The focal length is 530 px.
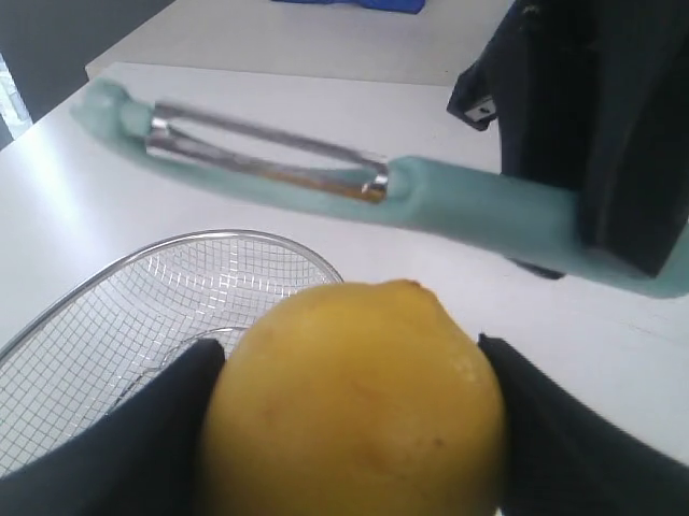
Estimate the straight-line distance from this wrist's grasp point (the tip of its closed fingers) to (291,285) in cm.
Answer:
23.8

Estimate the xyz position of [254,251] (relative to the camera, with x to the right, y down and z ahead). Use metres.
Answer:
(-0.060, 0.012, 0.361)

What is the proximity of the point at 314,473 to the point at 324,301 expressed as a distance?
3.0cm

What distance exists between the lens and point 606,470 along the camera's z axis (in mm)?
69

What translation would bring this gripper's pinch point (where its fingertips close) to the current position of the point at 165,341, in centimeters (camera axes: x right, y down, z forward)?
(-12.4, 4.2, 24.7)

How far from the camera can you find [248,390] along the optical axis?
0.283 ft

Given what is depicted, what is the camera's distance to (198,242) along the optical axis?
36.2 centimetres

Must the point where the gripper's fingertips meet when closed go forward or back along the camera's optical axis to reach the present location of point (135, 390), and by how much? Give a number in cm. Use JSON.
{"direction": "forward", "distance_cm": 23.1}

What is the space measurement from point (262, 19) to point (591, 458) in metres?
0.99

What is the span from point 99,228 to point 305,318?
460 mm

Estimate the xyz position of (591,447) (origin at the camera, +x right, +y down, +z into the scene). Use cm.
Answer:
(3.5, 3.0, 7.4)

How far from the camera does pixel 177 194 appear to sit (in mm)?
532

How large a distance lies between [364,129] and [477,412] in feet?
1.84

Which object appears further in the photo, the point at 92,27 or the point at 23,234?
the point at 92,27

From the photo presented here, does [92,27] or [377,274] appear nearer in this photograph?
[377,274]

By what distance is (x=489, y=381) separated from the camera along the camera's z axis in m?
0.10

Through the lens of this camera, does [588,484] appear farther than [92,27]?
No

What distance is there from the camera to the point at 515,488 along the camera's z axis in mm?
94

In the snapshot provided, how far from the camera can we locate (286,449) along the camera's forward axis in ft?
0.26

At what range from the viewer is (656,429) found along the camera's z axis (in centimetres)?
32.9

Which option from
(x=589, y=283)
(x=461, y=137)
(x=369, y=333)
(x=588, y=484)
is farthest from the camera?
(x=461, y=137)

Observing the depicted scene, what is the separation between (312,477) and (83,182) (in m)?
0.56

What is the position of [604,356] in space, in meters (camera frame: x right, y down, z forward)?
(0.182, 0.085, 0.372)

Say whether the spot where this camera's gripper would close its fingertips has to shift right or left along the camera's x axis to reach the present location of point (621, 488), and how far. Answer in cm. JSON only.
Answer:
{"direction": "right", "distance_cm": 3.2}

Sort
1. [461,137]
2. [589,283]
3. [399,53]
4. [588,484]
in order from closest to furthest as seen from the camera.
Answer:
[588,484] < [589,283] < [461,137] < [399,53]

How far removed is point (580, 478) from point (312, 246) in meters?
0.41

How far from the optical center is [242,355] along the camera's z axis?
9.3 centimetres
